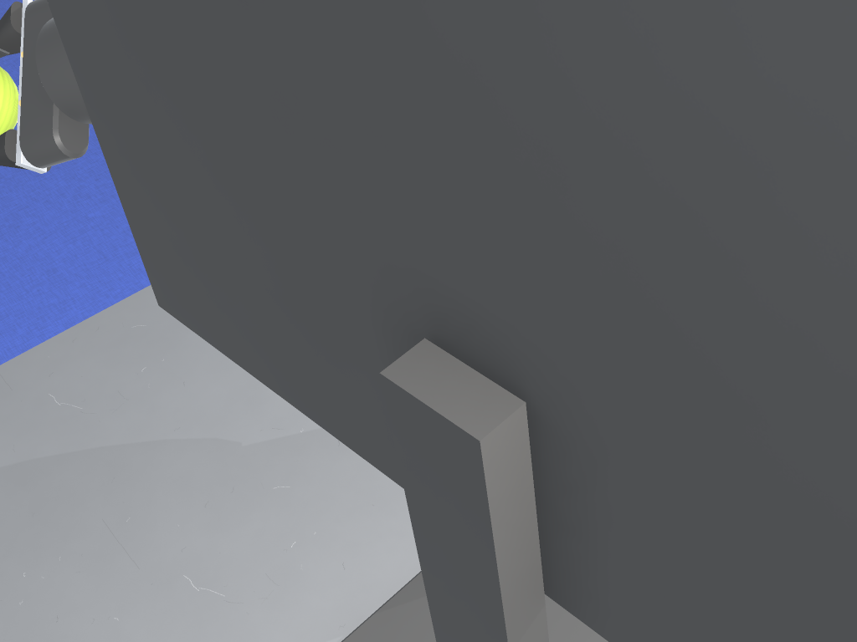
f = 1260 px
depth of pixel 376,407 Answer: Approximately 58.6 centimetres.
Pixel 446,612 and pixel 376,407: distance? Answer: Approximately 10.3 centimetres.
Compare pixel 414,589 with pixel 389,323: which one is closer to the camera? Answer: Pixel 389,323.
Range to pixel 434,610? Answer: Approximately 60.3 centimetres.
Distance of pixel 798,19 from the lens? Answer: Approximately 28.3 centimetres.
